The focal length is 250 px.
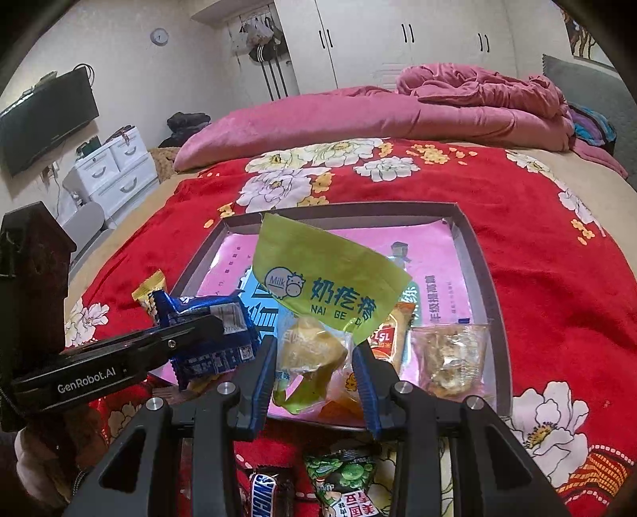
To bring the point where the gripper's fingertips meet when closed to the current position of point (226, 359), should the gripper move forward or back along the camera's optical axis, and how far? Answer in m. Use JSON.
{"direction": "forward", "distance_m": 0.026}

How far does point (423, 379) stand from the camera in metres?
0.139

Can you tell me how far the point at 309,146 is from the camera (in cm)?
50.3

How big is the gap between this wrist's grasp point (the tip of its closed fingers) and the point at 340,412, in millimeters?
50

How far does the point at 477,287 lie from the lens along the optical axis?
17.9 centimetres

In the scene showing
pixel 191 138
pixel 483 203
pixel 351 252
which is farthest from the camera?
pixel 191 138

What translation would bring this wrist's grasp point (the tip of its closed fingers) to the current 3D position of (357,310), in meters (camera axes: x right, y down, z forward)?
(0.019, -0.021, -0.013)

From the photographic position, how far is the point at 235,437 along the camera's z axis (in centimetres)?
6.3

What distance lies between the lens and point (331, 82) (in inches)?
72.72

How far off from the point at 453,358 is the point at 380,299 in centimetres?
7.0

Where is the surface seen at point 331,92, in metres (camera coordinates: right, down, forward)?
(0.055, -0.648, 0.667)

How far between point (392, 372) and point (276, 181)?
1.262 feet

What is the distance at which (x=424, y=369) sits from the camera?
5.54 inches

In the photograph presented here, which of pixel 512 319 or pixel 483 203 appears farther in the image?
pixel 483 203

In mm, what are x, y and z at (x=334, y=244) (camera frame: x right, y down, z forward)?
(8, -15, 109)

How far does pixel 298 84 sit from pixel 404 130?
7.204 feet

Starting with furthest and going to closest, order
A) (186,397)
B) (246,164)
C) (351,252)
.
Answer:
(246,164) > (186,397) > (351,252)

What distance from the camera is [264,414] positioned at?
0.250ft

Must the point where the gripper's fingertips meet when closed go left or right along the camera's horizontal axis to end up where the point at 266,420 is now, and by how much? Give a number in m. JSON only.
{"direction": "left", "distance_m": 0.037}

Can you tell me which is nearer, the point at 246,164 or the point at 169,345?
the point at 169,345

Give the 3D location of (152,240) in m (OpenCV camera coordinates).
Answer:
(-0.305, -0.072, 0.381)

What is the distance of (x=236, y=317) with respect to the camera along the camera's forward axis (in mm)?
157

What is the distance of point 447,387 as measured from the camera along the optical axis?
124 millimetres

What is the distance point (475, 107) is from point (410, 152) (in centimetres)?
35.1

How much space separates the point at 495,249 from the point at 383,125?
1.438 ft

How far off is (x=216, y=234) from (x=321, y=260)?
238mm
